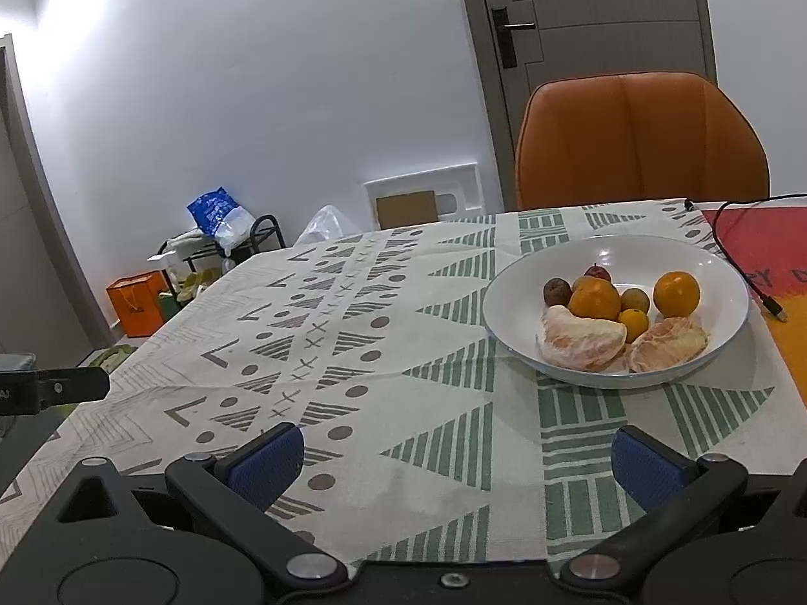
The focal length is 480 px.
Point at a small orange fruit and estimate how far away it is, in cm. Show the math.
Location: (596, 301)
Edges: (571, 296), (619, 301)
Size in the image = sqrt((619 - 571)^2 + (301 - 296)^2) = 48 px
True size: about 3.6 cm
Distance = focal length * true size / size in the image = 480 * 3.6 / 48 = 36.0 cm
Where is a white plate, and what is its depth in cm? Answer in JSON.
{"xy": [636, 260], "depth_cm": 40.3}
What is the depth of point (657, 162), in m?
0.802
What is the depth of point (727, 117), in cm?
71.5
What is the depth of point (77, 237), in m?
2.112
